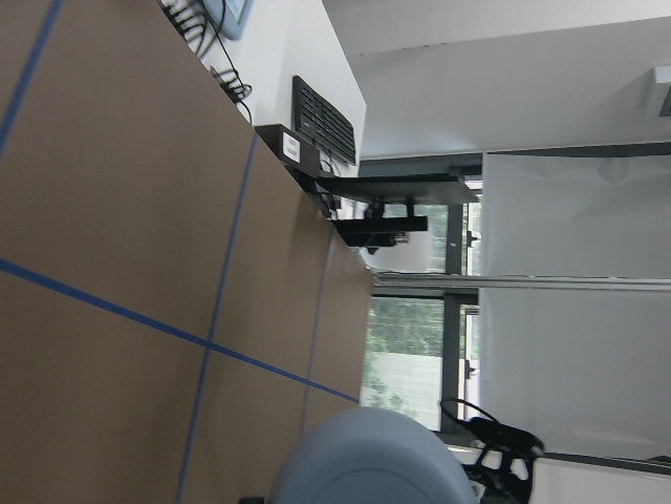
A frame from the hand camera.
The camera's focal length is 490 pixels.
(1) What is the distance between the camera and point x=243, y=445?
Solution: 80.4 cm
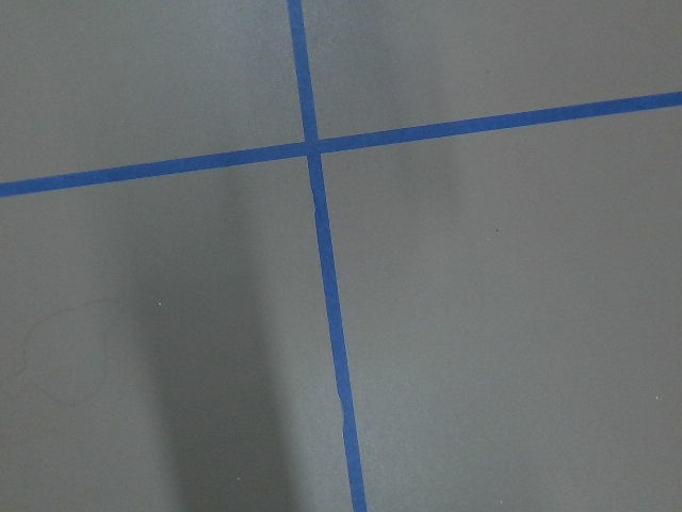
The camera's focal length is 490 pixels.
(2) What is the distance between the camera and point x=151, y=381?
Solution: 36.0 cm
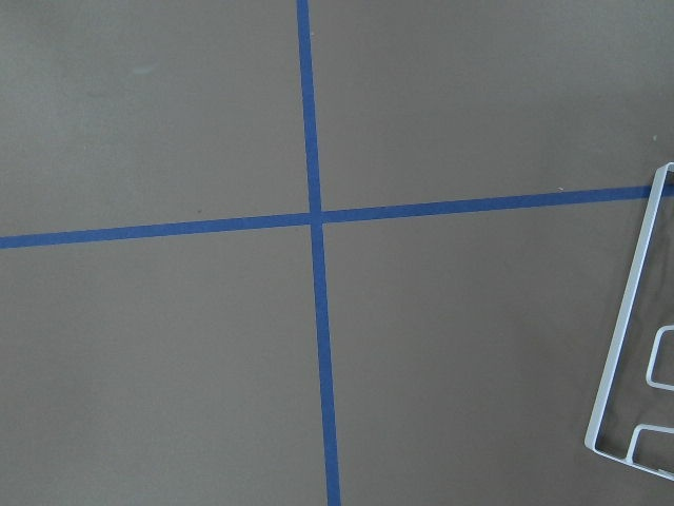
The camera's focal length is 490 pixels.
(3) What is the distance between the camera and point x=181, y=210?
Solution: 41.0 cm
